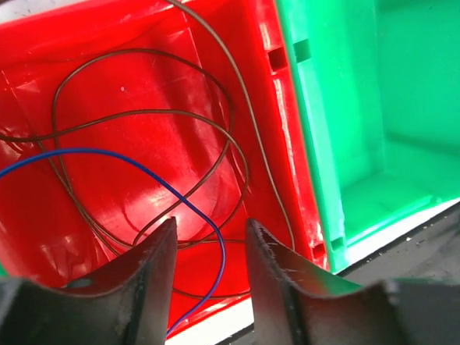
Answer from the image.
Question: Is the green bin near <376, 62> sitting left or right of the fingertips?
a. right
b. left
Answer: a

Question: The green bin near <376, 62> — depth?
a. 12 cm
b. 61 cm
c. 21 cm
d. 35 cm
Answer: c

